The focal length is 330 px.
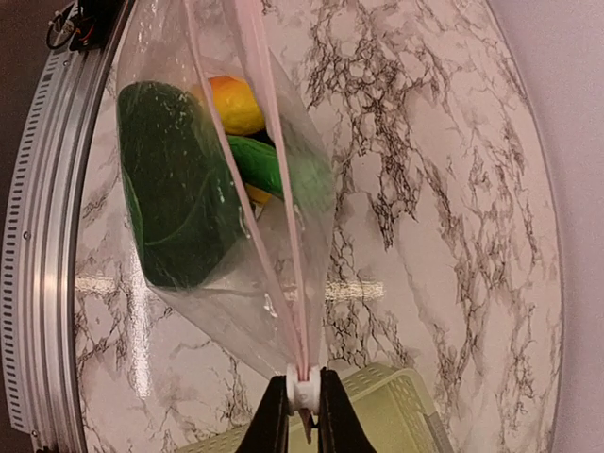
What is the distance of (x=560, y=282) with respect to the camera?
0.398 meters

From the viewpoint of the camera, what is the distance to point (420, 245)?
38.4 cm

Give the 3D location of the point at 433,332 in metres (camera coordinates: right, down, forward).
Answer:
(0.173, 0.134, 0.365)

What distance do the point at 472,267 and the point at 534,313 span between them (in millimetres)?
145

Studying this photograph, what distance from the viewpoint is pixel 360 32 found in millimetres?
445

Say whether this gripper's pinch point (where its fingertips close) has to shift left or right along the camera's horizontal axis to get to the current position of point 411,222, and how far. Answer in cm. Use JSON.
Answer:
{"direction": "right", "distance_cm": 14.6}

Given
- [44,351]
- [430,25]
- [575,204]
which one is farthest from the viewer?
[430,25]

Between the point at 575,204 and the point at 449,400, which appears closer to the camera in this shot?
the point at 449,400

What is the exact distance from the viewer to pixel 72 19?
0.385m

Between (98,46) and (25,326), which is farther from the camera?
(98,46)

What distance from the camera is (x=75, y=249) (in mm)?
341

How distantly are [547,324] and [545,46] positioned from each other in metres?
0.485

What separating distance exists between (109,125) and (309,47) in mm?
301

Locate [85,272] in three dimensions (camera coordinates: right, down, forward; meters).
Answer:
(-0.254, 0.058, 0.338)

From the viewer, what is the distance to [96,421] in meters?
0.302

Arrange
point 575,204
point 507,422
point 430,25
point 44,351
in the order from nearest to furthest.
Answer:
point 44,351 < point 507,422 < point 575,204 < point 430,25

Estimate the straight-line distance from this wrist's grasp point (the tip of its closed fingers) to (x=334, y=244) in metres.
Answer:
0.286

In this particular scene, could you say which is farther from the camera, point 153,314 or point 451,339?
point 451,339

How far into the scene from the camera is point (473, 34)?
480mm

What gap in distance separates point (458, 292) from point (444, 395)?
0.138 m

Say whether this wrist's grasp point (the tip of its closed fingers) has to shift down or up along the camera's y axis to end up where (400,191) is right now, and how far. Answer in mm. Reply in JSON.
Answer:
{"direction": "up", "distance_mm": 94}

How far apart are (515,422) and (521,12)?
29.14 inches

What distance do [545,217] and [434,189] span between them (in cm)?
22.1

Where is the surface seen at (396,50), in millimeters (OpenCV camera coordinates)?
(161, -273, 445)

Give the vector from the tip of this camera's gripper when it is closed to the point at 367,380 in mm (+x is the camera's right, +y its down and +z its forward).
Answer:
(73, 105, 203)

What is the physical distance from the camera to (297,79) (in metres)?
0.415

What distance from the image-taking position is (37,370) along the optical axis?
0.303 meters
